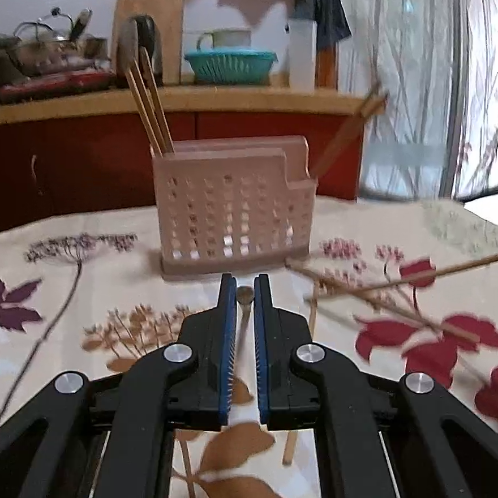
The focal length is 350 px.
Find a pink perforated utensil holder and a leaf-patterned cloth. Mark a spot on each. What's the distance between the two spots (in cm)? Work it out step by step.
Pink perforated utensil holder: at (237, 200), depth: about 36.2 cm
Leaf-patterned cloth: at (74, 292), depth: about 34.3 cm
Offset in the image plane: about 20.8 cm
Depth offset = 36.2 - 34.3 = 1.9 cm
Distance = sqrt(offset in the image plane^2 + depth offset^2) = sqrt(20.8^2 + 1.9^2) = 20.9 cm
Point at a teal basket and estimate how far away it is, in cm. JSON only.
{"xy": [215, 65], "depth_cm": 95.3}
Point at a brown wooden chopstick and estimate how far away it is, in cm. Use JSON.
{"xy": [413, 318], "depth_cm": 30.9}
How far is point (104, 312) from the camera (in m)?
0.32
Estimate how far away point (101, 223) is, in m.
0.54
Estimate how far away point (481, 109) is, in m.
1.48
